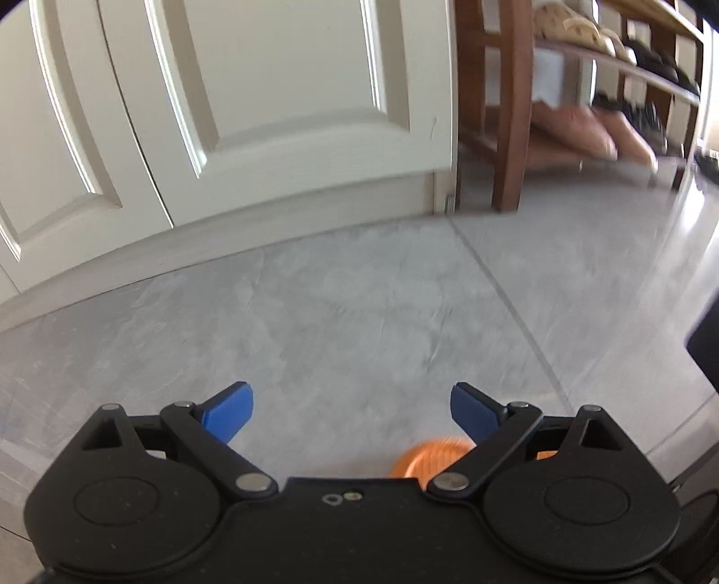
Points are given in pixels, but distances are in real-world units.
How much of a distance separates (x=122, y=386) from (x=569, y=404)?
0.473 meters

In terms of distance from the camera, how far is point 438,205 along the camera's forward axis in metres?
0.487

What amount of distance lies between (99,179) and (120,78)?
144mm

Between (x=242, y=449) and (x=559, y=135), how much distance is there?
0.663 metres

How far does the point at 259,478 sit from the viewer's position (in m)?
0.060

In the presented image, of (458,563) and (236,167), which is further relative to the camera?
(236,167)

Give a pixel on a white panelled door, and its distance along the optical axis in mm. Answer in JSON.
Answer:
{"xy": [224, 112], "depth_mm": 325}

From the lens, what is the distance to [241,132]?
34.9 centimetres

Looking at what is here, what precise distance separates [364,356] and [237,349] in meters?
0.136

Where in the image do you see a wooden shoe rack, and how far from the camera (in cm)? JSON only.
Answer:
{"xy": [508, 112], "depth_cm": 36.9}

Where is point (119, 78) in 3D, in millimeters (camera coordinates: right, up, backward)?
(-283, 271, -250)

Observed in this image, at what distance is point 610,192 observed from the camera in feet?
1.675

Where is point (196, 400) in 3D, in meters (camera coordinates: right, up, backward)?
(-0.158, -0.094, -0.296)

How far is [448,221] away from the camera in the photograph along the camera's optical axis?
1.516 ft

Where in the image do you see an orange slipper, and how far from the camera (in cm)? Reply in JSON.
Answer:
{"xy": [431, 457], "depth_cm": 21.9}

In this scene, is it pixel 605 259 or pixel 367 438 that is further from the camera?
pixel 605 259

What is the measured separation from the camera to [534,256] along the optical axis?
394mm

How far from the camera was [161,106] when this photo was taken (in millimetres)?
295

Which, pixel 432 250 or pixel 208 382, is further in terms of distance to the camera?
pixel 432 250

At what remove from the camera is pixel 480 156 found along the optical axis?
1.481 feet
